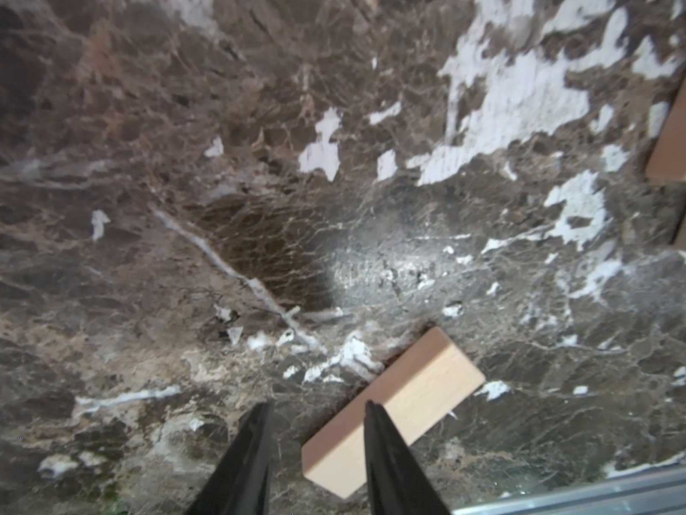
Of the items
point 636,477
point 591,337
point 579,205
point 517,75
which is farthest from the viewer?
point 636,477

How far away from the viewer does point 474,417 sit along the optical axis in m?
0.162

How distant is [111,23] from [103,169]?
39mm

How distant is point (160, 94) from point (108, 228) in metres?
0.046

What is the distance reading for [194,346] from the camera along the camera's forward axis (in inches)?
4.52

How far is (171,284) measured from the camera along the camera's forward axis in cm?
10.4

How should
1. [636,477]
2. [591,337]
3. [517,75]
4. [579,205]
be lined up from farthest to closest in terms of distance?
1. [636,477]
2. [591,337]
3. [579,205]
4. [517,75]

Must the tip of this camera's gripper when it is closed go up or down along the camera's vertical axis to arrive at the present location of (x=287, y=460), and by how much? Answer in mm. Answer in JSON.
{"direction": "down", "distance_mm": 47}

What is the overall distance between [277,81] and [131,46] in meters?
0.042

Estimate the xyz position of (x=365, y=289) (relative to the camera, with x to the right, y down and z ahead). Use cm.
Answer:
(0.9, 1.3, 12.2)

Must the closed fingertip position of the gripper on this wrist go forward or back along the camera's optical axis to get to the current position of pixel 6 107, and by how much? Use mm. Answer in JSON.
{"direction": "back", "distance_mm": 18}

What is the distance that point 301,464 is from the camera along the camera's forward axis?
0.150 m

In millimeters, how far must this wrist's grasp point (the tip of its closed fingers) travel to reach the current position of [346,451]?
50

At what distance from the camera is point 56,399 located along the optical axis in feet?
0.361

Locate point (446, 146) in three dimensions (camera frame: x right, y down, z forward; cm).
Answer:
(3.7, -3.8, 10.9)

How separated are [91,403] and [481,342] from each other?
0.579ft

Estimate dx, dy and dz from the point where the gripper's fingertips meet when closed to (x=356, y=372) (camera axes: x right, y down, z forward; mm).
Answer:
(13, 0, 41)

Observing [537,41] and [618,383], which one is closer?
[537,41]

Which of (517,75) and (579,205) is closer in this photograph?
(517,75)

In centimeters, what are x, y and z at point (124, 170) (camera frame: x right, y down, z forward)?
(-7.1, -2.6, 8.9)

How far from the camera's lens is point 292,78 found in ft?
0.298

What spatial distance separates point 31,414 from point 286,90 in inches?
6.25

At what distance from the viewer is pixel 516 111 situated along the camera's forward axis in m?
0.110

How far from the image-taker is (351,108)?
97 millimetres

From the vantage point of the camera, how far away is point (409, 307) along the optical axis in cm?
13.0

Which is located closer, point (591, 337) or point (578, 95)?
point (578, 95)

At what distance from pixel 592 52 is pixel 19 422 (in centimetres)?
25.9
